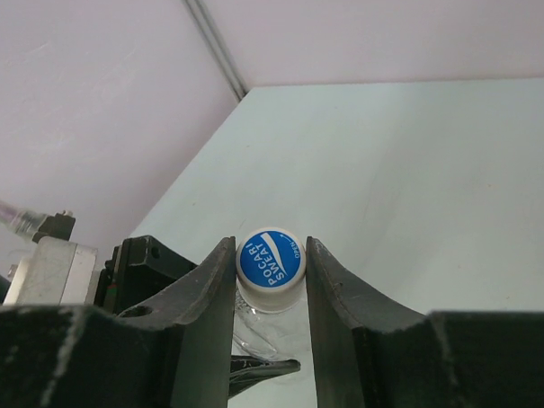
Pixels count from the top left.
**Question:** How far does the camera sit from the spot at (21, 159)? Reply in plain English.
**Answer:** The spot at (21, 159) sits 593 mm from the camera.

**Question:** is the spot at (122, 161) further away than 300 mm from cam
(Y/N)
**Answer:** Y

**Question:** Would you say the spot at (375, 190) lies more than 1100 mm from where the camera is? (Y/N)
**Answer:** N

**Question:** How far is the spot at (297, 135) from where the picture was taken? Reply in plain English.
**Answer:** The distance between the camera and the spot at (297, 135) comes out to 706 mm.

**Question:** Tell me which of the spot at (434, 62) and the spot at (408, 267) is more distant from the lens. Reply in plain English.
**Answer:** For the spot at (434, 62) versus the spot at (408, 267), the deeper object is the spot at (434, 62).

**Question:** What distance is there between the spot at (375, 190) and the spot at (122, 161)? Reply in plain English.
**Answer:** The 3D distance between the spot at (375, 190) and the spot at (122, 161) comes to 515 mm.

